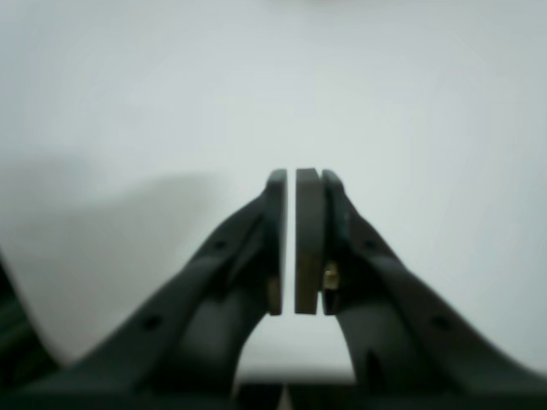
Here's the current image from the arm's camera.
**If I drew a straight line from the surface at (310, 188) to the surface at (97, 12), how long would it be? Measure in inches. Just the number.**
7

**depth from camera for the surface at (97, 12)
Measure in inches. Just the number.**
8

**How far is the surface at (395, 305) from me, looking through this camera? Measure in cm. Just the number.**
7

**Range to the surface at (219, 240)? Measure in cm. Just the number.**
9

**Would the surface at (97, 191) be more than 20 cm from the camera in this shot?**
yes

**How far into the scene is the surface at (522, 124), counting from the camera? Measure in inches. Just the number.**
5

